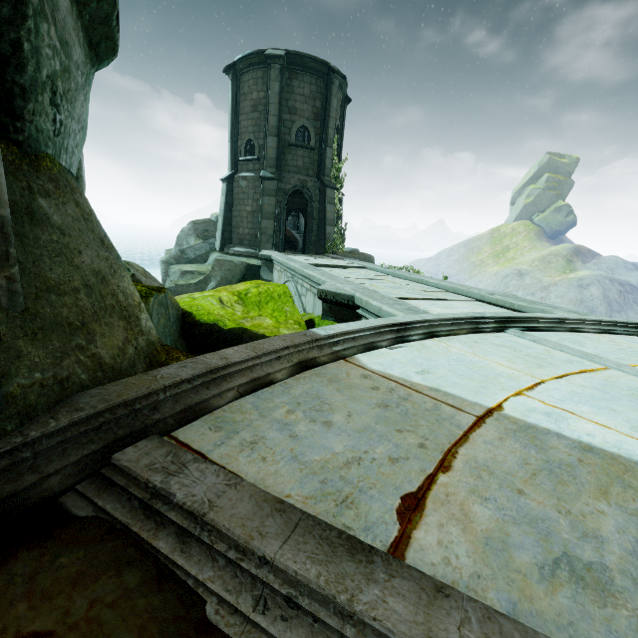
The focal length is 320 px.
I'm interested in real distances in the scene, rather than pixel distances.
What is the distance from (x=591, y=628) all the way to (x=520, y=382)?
2116mm

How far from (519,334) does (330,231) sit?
15.4m

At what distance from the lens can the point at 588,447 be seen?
1943 mm

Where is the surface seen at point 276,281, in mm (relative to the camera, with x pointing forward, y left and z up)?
(13844, 1839, 1622)

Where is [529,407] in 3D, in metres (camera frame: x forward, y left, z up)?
(2.39, -1.58, -0.66)

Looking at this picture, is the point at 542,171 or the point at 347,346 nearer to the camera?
the point at 347,346

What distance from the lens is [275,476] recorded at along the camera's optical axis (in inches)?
58.9

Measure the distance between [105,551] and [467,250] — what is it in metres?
73.6

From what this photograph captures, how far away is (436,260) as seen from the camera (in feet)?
234

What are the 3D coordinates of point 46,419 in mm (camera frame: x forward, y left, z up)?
(1460, 1248, -459)

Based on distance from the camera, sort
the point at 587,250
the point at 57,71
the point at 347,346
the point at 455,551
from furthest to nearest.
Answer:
the point at 587,250, the point at 347,346, the point at 57,71, the point at 455,551

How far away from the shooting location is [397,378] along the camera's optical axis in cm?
269

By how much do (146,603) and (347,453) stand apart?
995 millimetres

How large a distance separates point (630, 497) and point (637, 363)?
3.04m

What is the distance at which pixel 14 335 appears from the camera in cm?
149

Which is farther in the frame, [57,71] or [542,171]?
[542,171]

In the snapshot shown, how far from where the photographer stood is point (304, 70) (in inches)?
644

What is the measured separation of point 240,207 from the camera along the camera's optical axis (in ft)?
60.2

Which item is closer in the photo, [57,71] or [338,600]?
[338,600]

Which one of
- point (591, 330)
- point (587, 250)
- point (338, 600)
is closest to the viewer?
point (338, 600)

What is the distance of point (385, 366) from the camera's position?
2930mm

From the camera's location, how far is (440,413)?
2188 mm

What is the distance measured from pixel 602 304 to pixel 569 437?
4670 cm
